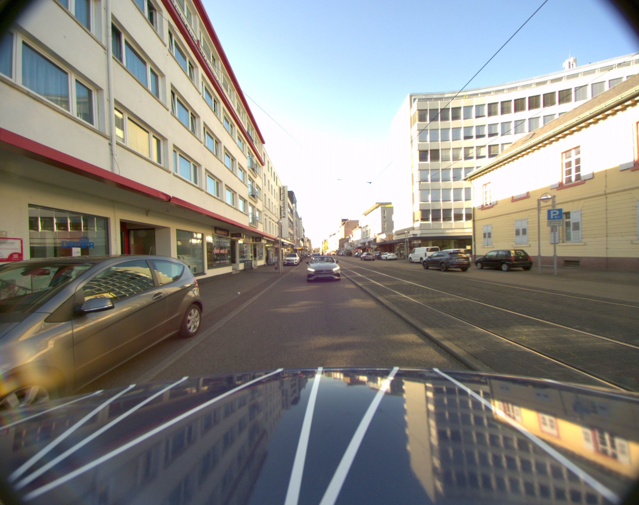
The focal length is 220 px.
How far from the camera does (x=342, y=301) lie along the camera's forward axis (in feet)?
25.2

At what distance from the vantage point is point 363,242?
75.3 meters

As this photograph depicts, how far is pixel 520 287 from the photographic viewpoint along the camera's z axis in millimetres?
8920

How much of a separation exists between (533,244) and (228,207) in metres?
23.3

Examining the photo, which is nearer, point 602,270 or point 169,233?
point 169,233

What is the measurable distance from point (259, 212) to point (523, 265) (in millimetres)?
24738

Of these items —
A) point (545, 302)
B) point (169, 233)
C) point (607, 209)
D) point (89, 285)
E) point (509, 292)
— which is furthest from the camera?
point (607, 209)

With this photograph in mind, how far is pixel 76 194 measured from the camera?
5.91 m

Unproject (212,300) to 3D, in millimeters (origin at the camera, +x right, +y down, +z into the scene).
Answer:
(-4032, 1693, 8393)

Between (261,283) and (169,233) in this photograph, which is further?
(261,283)

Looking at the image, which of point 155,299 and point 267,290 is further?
point 267,290

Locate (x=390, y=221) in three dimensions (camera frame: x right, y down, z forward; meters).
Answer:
(17.39, -8.29, 56.23)

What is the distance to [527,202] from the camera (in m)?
17.5

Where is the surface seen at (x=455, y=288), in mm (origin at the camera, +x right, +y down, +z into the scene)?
(5328, 1332, 8897)

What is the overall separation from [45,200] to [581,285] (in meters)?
18.4

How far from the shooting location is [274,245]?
34.8 metres

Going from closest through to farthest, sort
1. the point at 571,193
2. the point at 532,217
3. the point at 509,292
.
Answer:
the point at 509,292, the point at 571,193, the point at 532,217

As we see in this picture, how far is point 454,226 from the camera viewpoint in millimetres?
35767

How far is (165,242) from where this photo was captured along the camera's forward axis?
10014mm

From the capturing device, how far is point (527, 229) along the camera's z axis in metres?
17.5

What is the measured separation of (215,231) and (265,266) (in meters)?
14.3

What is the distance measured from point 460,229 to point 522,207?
18819 mm

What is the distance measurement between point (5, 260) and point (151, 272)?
155 inches
